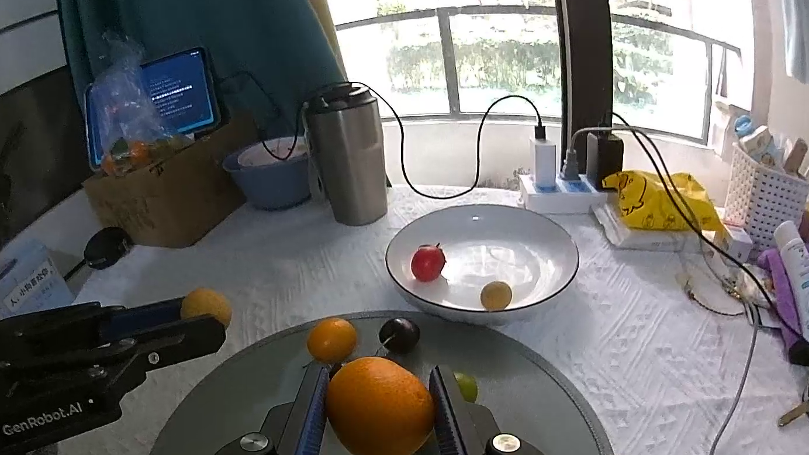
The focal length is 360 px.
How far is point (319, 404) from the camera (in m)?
0.102
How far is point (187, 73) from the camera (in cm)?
49.0
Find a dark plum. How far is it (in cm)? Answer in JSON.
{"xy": [399, 335], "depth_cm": 25.2}
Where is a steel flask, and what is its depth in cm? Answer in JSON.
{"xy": [351, 161], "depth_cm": 39.5}
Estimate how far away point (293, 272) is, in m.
0.380
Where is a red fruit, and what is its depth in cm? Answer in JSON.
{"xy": [428, 264], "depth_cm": 31.2}
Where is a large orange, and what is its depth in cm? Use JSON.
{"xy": [380, 410], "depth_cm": 9.8}
